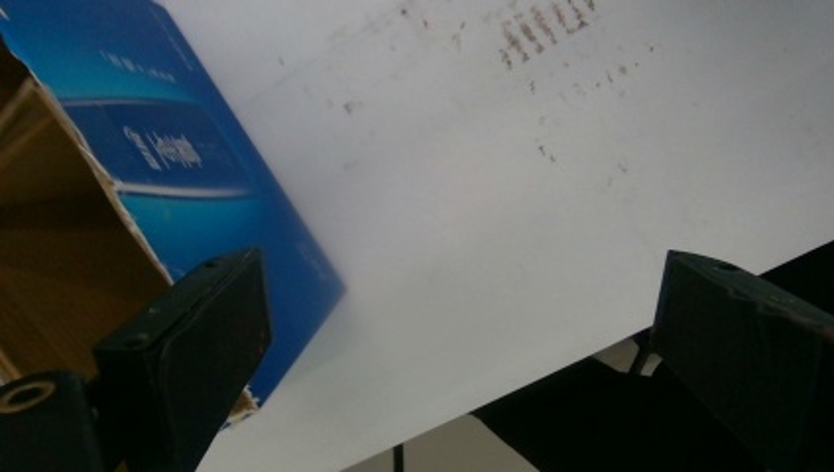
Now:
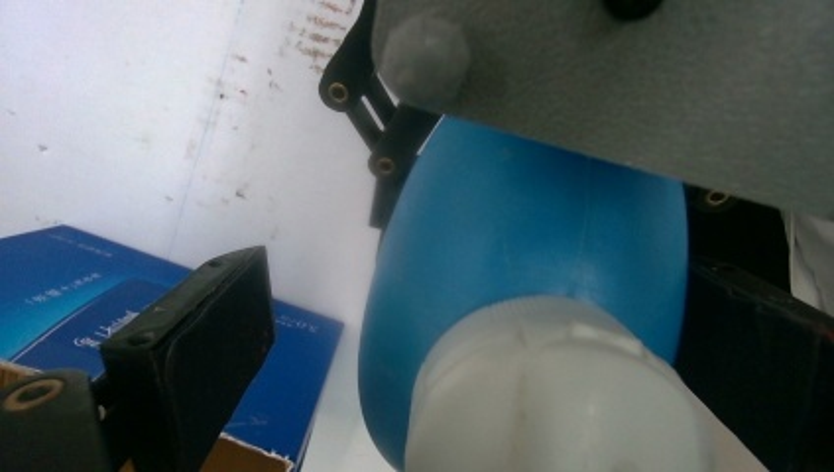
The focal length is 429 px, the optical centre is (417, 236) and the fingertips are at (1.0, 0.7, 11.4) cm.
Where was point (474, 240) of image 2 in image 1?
out of view
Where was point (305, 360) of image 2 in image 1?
[308, 300]
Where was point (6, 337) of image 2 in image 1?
[63, 72]
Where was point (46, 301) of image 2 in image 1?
[118, 68]
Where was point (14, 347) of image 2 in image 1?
[70, 91]
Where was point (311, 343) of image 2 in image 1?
[316, 290]
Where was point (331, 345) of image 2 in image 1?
[331, 302]
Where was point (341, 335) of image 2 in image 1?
[341, 299]
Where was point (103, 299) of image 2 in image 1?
[167, 107]
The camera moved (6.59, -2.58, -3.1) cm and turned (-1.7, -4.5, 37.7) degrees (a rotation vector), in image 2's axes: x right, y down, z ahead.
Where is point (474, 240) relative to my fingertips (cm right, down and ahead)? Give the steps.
In image 1: out of view, so can't triangulate
Depth ≈ 6.5 cm
Right of the camera = (x − centre x) × depth / focal length = (474 − 417) × 6.5 / 429 = 0.9 cm
Down from the camera = (y − centre y) × depth / focal length = (240 − 236) × 6.5 / 429 = 0.1 cm
Offset = (right, down, depth) − fingertips = (0.9, 0.1, 6.5) − (1.0, 0.7, 11.4) = (-0.1, -0.6, -4.9) cm
Between the fingers? no
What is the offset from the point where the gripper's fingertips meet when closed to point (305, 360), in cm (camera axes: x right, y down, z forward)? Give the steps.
In image 1: (308, 300)
Lens distortion: small
Without the rotation = (308, 300) rotated by (1.7, 4.5, -37.7) degrees = (398, 329)
Parallax in x = 398 − 305 = 93 px
Pixels from centre = 398 − 417 = -19 px
Depth = (focal length × move right − pixels from centre × move ahead) / parallax = (429 × 6.59 − (-19) × (-3.1)) / 93 = (2827.11 − 58.9) / 93 = 2768.21 / 93 = 29.8 cm
Right of the camera = (x − centre x) × depth / focal length = (305 − 417) × 29.8 / 429 = -7.8 cm
Down from the camera = (y − centre y) × depth / focal length = (360 − 236) × 29.8 / 429 = 8.6 cm
Offset = (right, down, depth) − fingertips = (-7.8, 8.6, 29.8) − (1.0, 0.7, 11.4) = (-8.8, 7.9, 18.4) cm
Between the fingers? no
